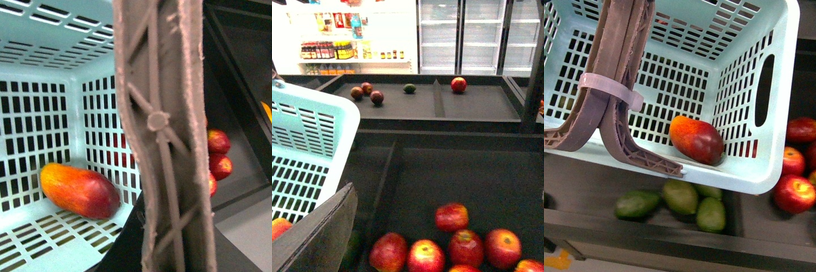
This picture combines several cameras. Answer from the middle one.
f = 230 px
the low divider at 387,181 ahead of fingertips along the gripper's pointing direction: 326 mm.
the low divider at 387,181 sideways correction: Left 99 mm.
